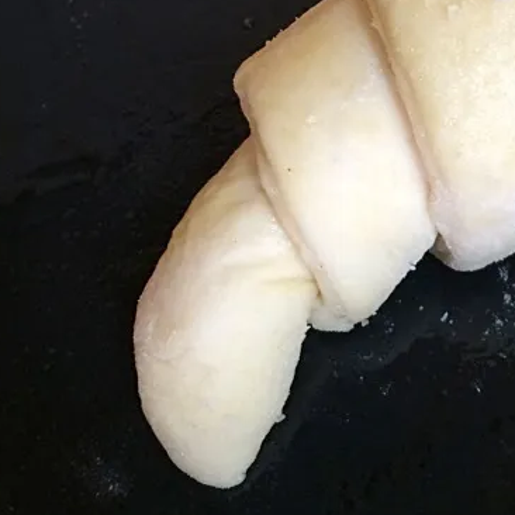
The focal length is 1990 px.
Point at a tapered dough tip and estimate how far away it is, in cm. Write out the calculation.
Position in the image: (221, 329)
Edge pixels: (204, 484), (246, 141)
Size in the image = √((246 - 204)² + (484 - 141)²) = 346 px
Real size ≈ 5.0 cm
Depth = focal length · real size / size in the image = 1990 · 5.0 / 346 = 28.8 cm
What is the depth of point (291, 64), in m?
0.292
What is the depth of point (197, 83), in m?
0.335
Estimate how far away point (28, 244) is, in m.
0.317
